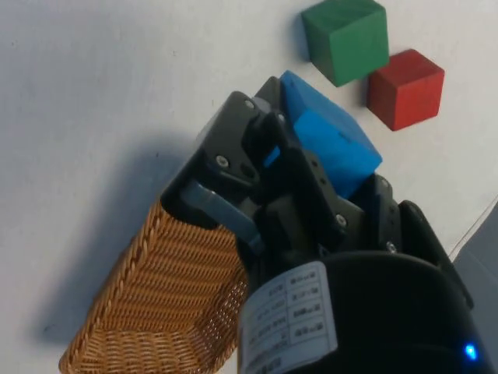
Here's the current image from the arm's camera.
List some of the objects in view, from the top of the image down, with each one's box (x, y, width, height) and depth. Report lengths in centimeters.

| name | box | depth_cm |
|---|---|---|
| green cube | [302, 0, 87, 86] | 36.4 |
| red cube | [367, 49, 77, 82] | 42.2 |
| brown wicker basket | [59, 203, 187, 171] | 54.8 |

